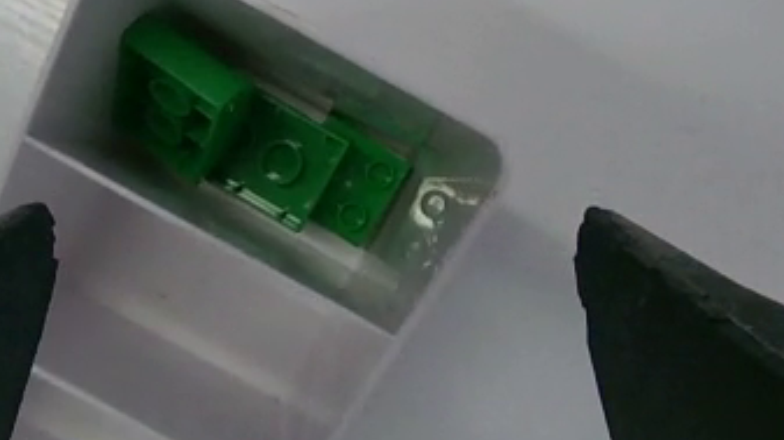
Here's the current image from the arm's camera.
### What's the left-right separation from the fingertips to the green lego @ column 368, row 178?
Right by 1.2 cm

### Forward distance along the gripper's pointing direction, fingertips to the green lego @ column 368, row 178?
Roughly 8.8 cm

